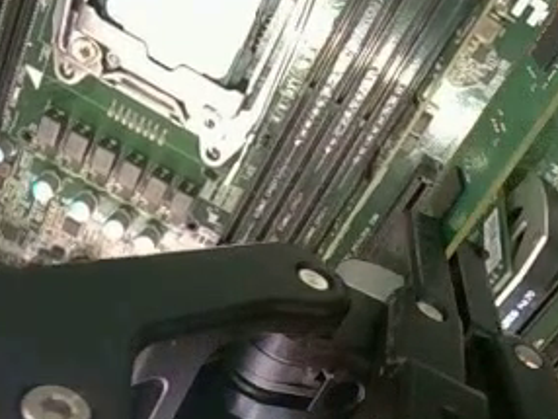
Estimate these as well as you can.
(1) Work out whether point (166,213) or point (287,312) is the more distant one. Tell me briefly.
Solution: Of point (166,213) and point (287,312), the one farther from the camera is point (166,213).
(2) What's the depth to point (334,170)? Tell me briefly.
Solution: From the lens, point (334,170) is about 27.3 cm away.
(3) Is point (436,4) more remote from the camera than point (43,59)? Yes or no?
Solution: no
(4) If you stretched a string from point (153,43) straight to point (43,59), how long would it be? Tell me briefly.
Solution: Straight-line distance, point (153,43) to point (43,59): 4.3 cm.
(5) Find the distance between point (334,170) and point (287,312). Tell me briefly.
Solution: The distance separating point (334,170) and point (287,312) is roughly 16.7 cm.
(6) Please tell me the depth of point (153,43) as seen from the camera. Tell me briefly.
Solution: The estimated depth of point (153,43) from the camera is 26.4 cm.
(7) How far is point (256,174) from me, looking through this camera? Tell me briefly.
Solution: From the lens, point (256,174) is about 27.9 cm away.
(8) I need the actual distance from point (256,174) to point (166,213), not the on-screen one. Tell me briefly.
Solution: The actual distance between point (256,174) and point (166,213) is close to 4.2 cm.
